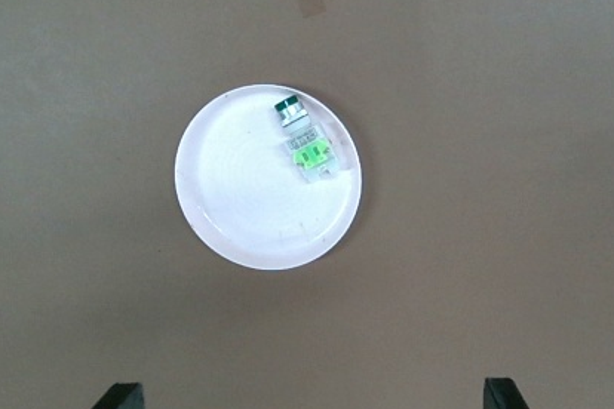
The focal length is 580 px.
Measure the width of the white plate at 249,205 from the image. Measure in centimetres.
=> ~18.5 cm
